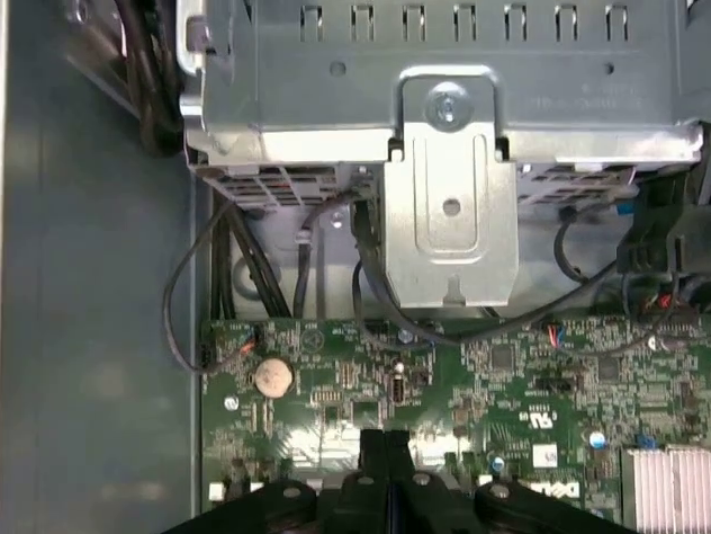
<question>Has point 75,32 got more than 0.06 m of space between it and the camera?</question>
<answer>yep</answer>
<question>Has point 177,349 got more than 0.086 m of space between it and the camera?</question>
<answer>yep</answer>
<question>Has point 221,362 got more than 0.4 m of space between it and the camera?</question>
<answer>nope</answer>
<question>Has point 326,52 got more than 0.1 m of space between it and the camera?</question>
<answer>yep</answer>
